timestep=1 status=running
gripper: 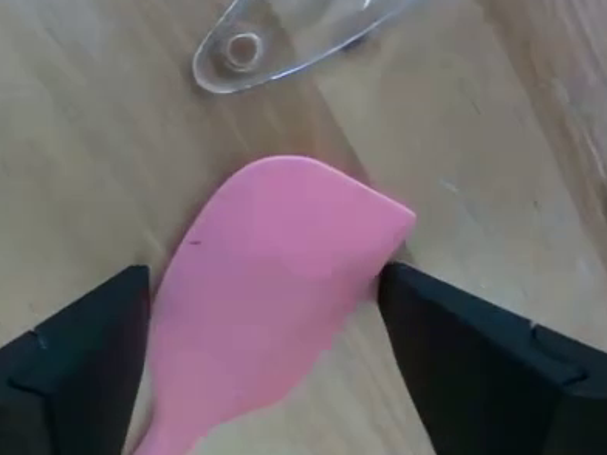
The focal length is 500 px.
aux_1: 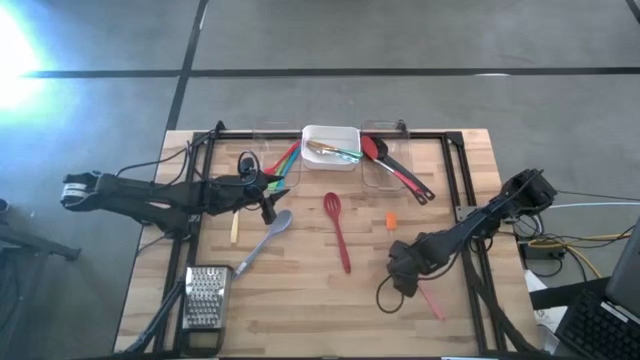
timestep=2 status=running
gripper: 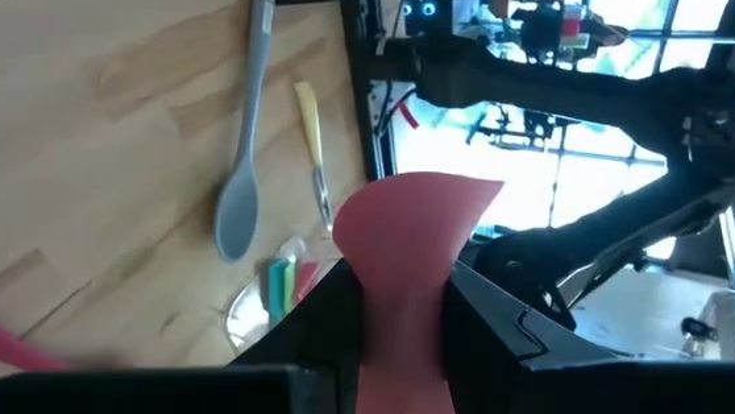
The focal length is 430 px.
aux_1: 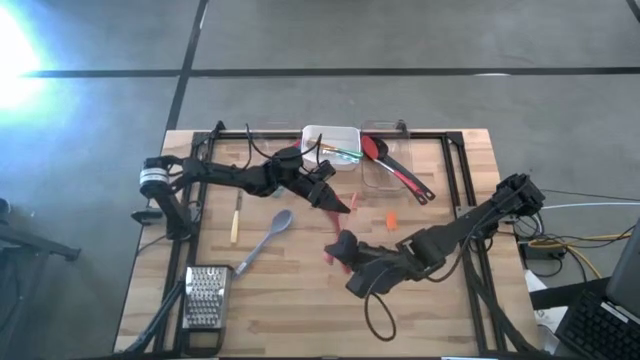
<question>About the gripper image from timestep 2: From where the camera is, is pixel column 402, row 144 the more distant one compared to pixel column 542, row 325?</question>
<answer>yes</answer>
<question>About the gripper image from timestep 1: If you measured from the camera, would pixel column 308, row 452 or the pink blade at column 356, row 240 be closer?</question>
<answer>Going with the pink blade at column 356, row 240.</answer>
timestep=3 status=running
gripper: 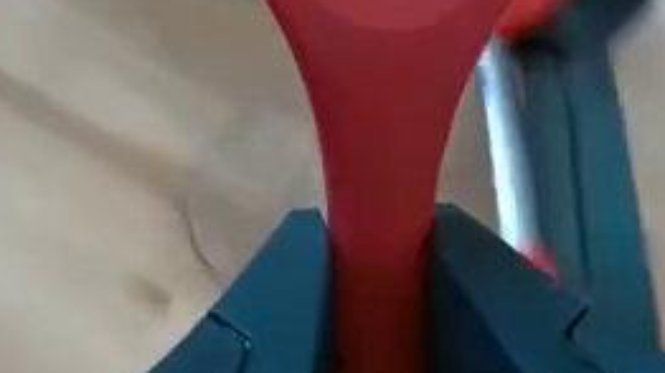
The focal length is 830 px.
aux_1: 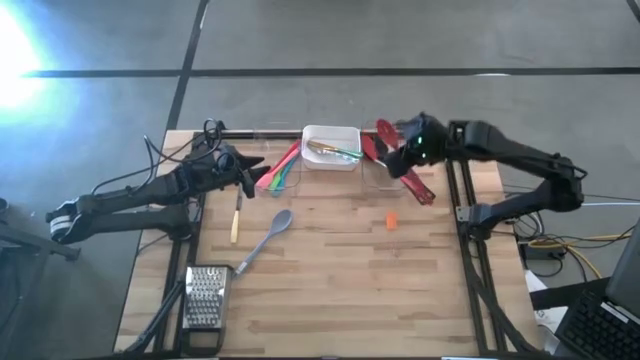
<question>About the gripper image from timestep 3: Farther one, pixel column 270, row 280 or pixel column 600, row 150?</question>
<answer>Pixel column 600, row 150 is the farther one.</answer>
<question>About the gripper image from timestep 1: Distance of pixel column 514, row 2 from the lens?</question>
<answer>7.7cm.</answer>
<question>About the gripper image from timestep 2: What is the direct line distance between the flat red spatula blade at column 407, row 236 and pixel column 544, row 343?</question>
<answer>About 3.3cm apart.</answer>
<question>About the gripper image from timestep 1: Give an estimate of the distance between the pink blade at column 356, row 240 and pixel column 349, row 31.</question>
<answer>My estimate is 3.3cm.</answer>
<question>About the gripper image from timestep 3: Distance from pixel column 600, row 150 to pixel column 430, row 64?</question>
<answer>It comes to 21.3cm.</answer>
